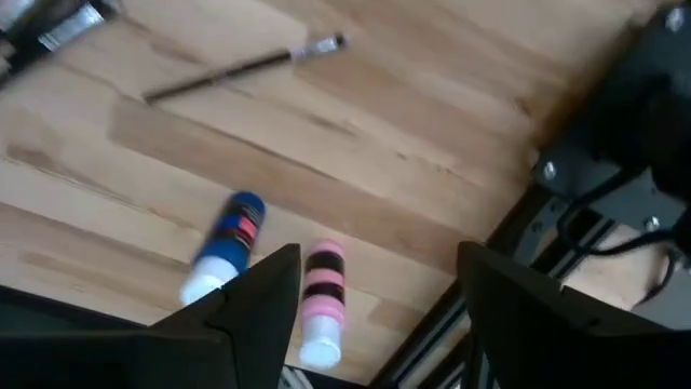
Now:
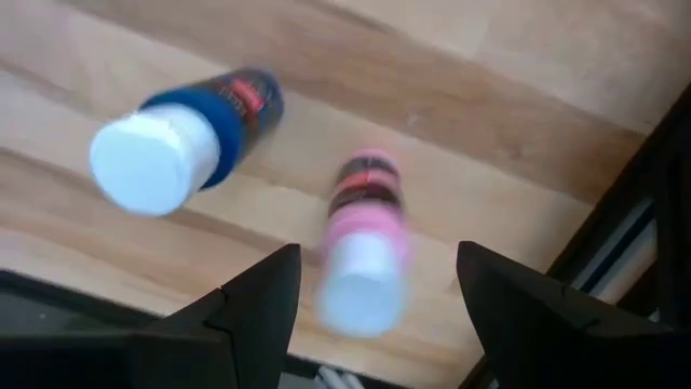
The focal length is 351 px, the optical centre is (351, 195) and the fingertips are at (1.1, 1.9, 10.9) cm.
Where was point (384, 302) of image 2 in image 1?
[333, 354]
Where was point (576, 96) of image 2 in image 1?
[443, 220]
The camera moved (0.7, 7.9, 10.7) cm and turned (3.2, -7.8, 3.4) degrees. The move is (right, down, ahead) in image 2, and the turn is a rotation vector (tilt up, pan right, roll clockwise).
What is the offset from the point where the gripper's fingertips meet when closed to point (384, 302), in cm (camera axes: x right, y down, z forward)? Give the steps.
In image 1: (333, 354)
Lens distortion: small
Without the rotation = (333, 354) rotated by (-3.2, 7.8, -3.4) degrees = (391, 378)
Disparity in y = 378 - 302 = 76 px
Pixels from centre = 378 - 195 = 183 px
Depth = (focal length * move down - pixels from centre * move ahead) / disparity = (351 * 7.9 - 183 * 10.7) / 76 = (2772.9 - 1958.1) / 76 = 814.8 / 76 = 10.7 cm
Right of the camera = (x - centre x) * depth / focal length = (384 - 351) * 10.7 / 351 = 1.0 cm
Down from the camera = (y - centre y) * depth / focal length = (302 - 195) * 10.7 / 351 = 3.3 cm
Offset = (right, down, depth) - fingertips = (1.0, 3.3, 10.7) - (1.1, 1.9, 10.9) = (-0.1, 1.4, -0.2) cm
If I closed now, would that point be between the fingertips? maybe
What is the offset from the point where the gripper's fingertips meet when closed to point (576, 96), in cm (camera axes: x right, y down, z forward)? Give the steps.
In image 1: (443, 220)
Lens distortion: small
Without the rotation = (443, 220) rotated by (-3.2, 7.8, -3.4) degrees = (499, 234)
Disparity in y = 234 - 96 = 138 px
Pixels from centre = 234 - 195 = 39 px
Depth = (focal length * move down - pixels from centre * move ahead) / disparity = (351 * 7.9 - 39 * 10.7) / 138 = (2772.9 - 417.3) / 138 = 2355.6 / 138 = 17.1 cm
Right of the camera = (x - centre x) * depth / focal length = (576 - 351) * 17.1 / 351 = 11.0 cm
Down from the camera = (y - centre y) * depth / focal length = (96 - 195) * 17.1 / 351 = -4.8 cm
Offset = (right, down, depth) - fingertips = (11.0, -4.8, 17.1) - (1.1, 1.9, 10.9) = (9.9, -6.7, 6.2) cm
If I closed now, would that point be between the fingertips? no
